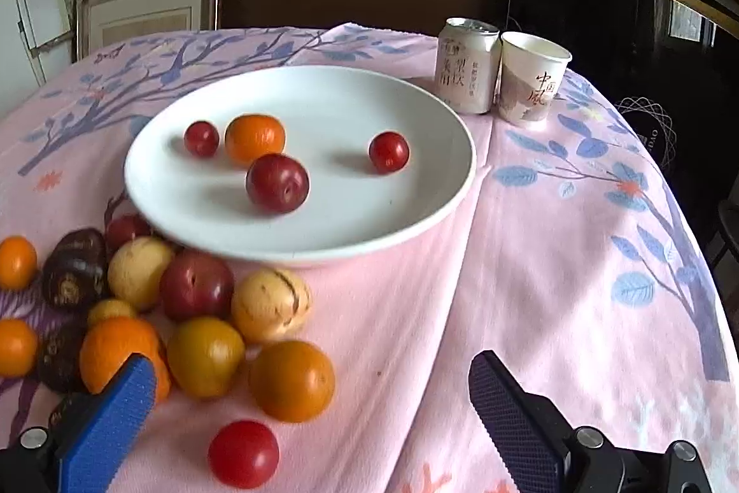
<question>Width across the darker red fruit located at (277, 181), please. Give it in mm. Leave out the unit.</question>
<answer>39</answer>
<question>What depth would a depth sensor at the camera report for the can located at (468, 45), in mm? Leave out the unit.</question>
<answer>309</answer>
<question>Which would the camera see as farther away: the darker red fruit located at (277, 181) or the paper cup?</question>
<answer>paper cup</answer>
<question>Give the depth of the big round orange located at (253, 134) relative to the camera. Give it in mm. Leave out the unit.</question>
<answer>265</answer>
